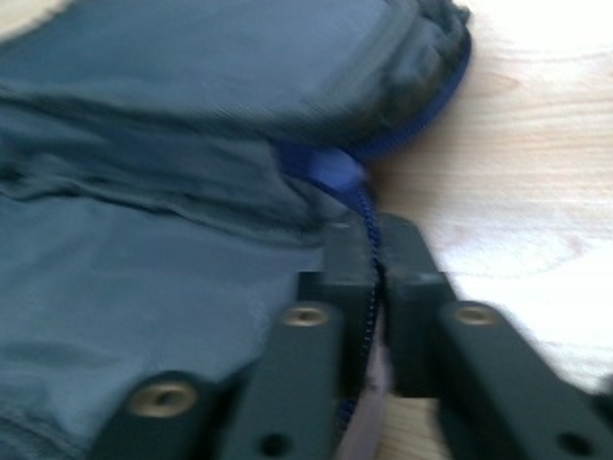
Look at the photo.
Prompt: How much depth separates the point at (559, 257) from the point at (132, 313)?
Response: about 3.9 cm

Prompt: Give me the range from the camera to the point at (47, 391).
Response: about 14.9 cm

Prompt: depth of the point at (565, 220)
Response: about 12.2 cm

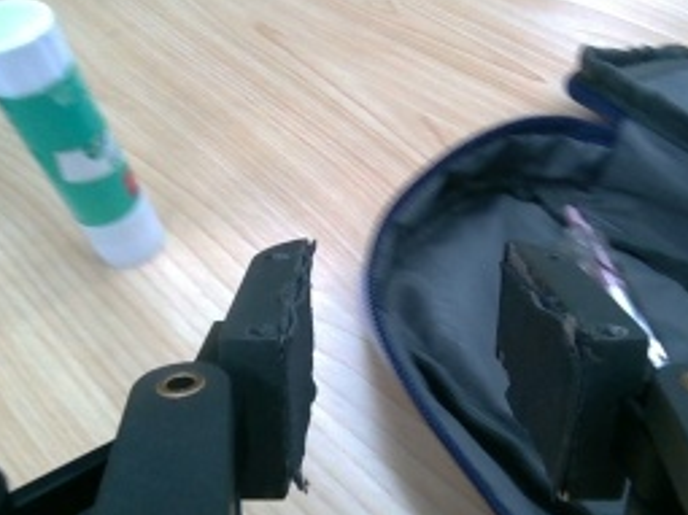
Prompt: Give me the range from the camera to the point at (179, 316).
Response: about 21.1 cm

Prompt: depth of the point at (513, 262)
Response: about 9.6 cm

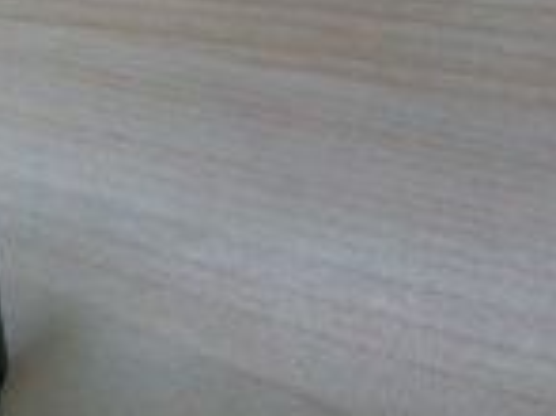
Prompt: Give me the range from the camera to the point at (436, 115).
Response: about 11.1 cm

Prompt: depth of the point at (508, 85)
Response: about 11.2 cm

